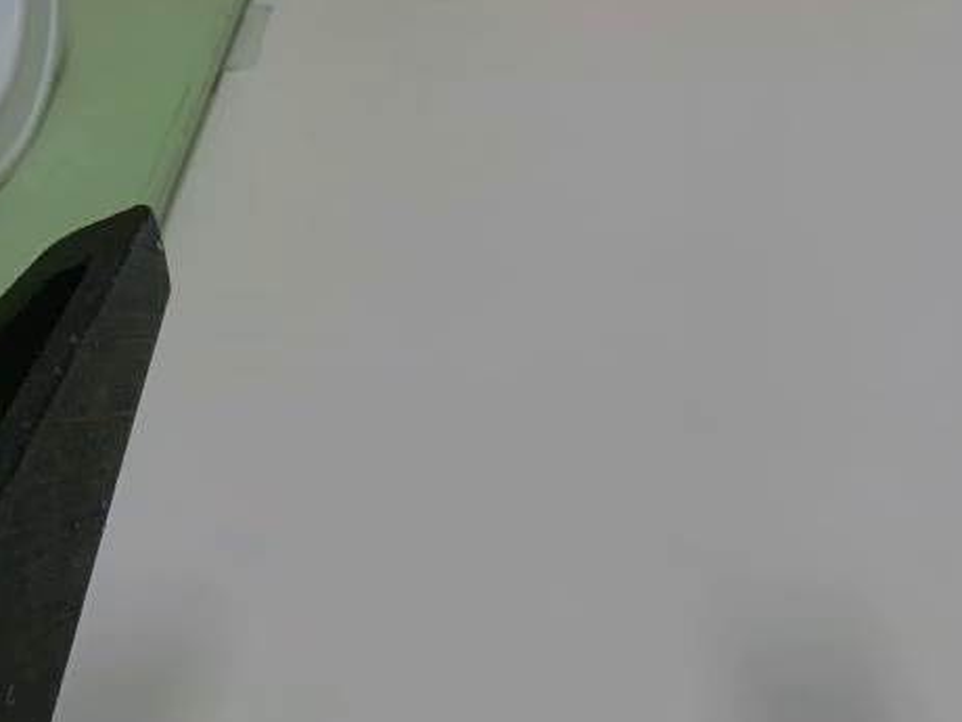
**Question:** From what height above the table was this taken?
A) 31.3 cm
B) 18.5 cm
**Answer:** B

